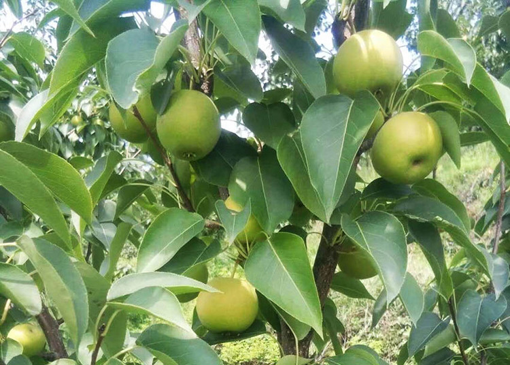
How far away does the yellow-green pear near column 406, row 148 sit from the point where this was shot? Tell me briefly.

Roughly 879 mm.

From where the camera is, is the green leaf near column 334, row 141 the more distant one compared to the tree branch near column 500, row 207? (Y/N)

N

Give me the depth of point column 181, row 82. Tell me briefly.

Estimated at 969 mm.

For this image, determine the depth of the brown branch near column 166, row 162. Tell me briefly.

Estimated at 986 mm.

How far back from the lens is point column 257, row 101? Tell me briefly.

The depth is 940 mm.

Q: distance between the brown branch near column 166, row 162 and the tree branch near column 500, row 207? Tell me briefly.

Close to 526 mm.

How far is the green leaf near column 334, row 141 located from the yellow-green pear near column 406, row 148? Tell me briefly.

My estimate is 81 mm.

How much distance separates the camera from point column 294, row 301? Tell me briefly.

I'd estimate 827 mm.

